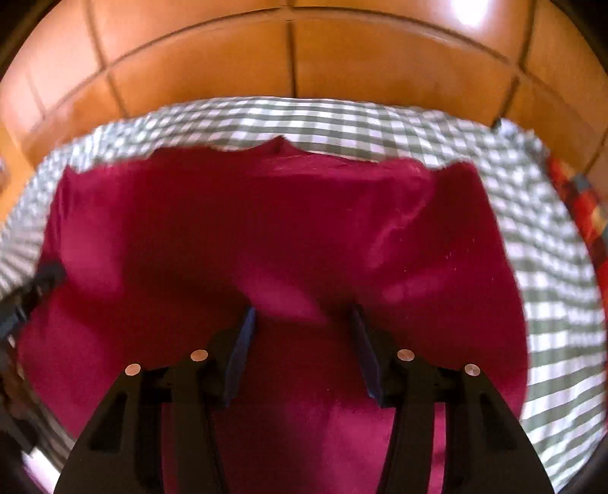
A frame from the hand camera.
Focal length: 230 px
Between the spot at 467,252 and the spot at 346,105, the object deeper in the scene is the spot at 346,105.
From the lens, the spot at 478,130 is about 24.7 cm away.
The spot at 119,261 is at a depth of 11.4 cm.
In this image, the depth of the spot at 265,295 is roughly 11.4 cm.
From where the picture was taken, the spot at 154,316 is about 10.3 cm away.
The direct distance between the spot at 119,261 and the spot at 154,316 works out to 4.9 cm.
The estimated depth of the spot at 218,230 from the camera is 12.1 cm.
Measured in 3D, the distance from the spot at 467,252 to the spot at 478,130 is 29.6 cm.
